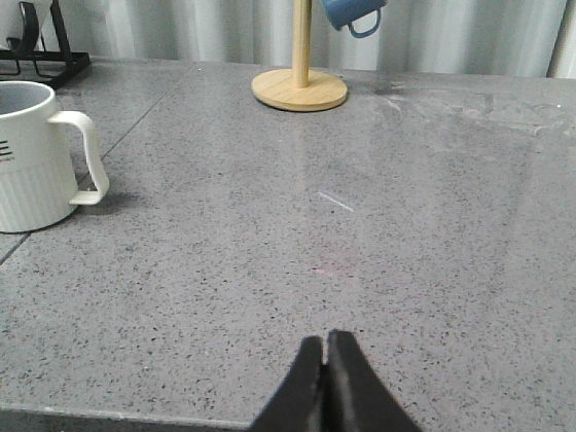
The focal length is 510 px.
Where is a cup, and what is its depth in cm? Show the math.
Position in the image: (39, 194)
Opposite edges: (54, 97), (54, 222)
Apparent span = 222 - 97 = 125 px
Real span ≈ 9.8 cm
Distance = focal length · real span / apparent span = 510 · 9.8 / 125 = 40.0 cm
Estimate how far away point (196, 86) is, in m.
0.698
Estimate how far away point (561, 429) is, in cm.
27.2
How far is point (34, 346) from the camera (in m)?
0.308
